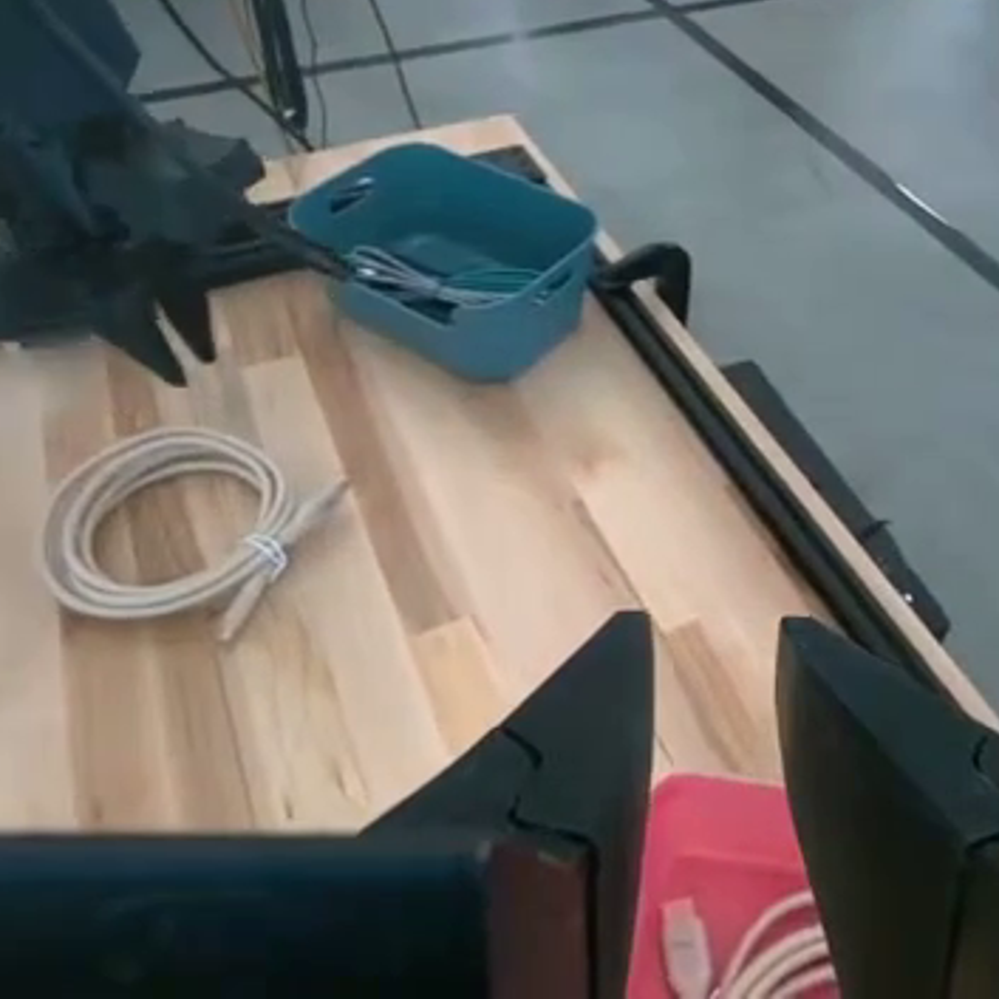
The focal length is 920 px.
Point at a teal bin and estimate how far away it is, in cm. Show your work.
Position in the image: (423, 205)
Edges: (302, 196), (578, 314)
Span in the image = √((578 − 302)² + (314 − 196)²) = 300 px
True span ≈ 22.2 cm
Depth = focal length × true span ÷ span in the image = 920 × 22.2 ÷ 300 = 68.1 cm
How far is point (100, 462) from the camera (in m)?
0.59
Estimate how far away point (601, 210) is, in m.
2.44
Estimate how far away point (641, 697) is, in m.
0.09
